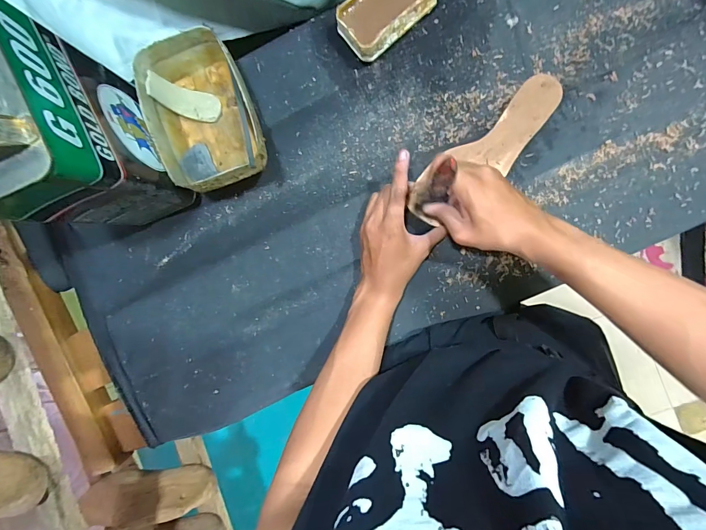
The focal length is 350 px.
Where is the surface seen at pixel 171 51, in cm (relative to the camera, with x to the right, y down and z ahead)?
(-22.5, -26.4, 43.6)

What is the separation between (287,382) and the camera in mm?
501

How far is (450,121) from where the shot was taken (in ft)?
1.605

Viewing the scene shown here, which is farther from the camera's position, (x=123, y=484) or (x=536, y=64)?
(x=123, y=484)

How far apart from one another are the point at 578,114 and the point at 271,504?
0.564 metres

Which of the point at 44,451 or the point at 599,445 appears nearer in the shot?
the point at 599,445

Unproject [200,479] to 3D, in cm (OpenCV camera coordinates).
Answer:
(-22.6, 32.0, 52.3)

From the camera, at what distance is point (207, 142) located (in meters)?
0.487

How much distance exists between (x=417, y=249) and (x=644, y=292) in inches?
8.84

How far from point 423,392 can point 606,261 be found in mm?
210

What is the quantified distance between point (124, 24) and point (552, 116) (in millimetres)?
657

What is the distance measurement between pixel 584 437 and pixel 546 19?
51.2cm

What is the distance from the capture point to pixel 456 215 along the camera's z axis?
396 millimetres

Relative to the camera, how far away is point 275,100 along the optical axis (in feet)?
1.586

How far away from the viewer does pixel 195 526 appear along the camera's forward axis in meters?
0.517

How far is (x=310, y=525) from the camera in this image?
24.2 centimetres

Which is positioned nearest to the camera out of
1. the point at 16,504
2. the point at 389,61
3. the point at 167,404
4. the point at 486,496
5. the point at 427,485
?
the point at 486,496

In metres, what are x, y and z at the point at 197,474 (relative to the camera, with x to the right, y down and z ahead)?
(-0.232, 0.313, 0.526)

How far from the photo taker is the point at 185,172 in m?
0.463

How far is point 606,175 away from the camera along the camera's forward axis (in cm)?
46.1

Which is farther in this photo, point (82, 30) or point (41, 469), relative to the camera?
point (82, 30)

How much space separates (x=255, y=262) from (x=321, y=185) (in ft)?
0.482

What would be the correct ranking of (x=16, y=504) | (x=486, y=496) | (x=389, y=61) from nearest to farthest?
1. (x=486, y=496)
2. (x=16, y=504)
3. (x=389, y=61)
